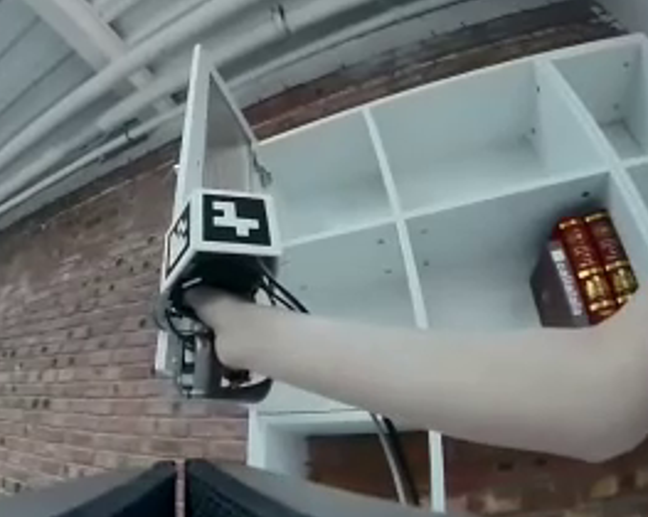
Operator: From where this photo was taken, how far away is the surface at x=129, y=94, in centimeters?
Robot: 145.7
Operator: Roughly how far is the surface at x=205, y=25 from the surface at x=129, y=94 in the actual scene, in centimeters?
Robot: 56.3
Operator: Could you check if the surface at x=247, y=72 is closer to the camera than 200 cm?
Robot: Yes
